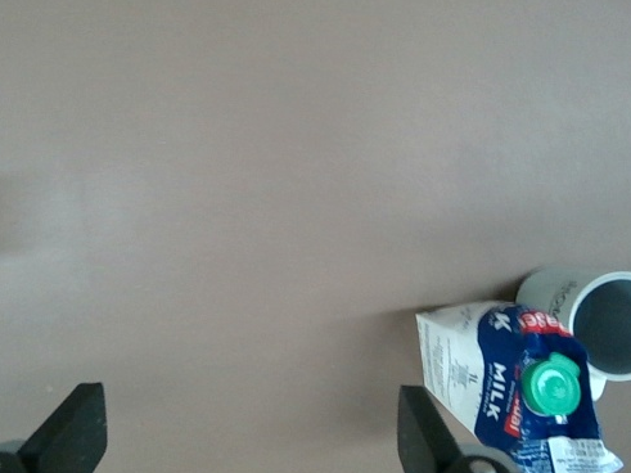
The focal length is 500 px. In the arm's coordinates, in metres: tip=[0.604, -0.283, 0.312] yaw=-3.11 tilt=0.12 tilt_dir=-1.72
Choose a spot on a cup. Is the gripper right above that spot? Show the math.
Cup: pixel (617, 311)
Going straight down, the gripper lands at: (266, 303)
Offset right in the image ≈ 0.310 m
Offset up in the image ≈ -0.009 m
Image right, in the arm's axes = (cos(yaw), sin(yaw)) = (cos(-3.11), sin(-3.11)) = (-1.000, -0.032)
Image up, in the arm's axes = (-sin(yaw), cos(yaw)) = (0.032, -1.000)
Move = offset right × image right + offset up × image up = 0.310 × (-1.000, -0.032) + (-0.009) × (0.032, -1.000) = (-0.310, -0.001) m
New position = tip + move = (0.604, -0.283) + (-0.310, -0.001) = (0.294, -0.284) m
Length of the move = √((-0.310)² + (-0.001)²) = 0.310 m
Lined up (within 0.02 m)? 0.310 ≥ 0.02, so no
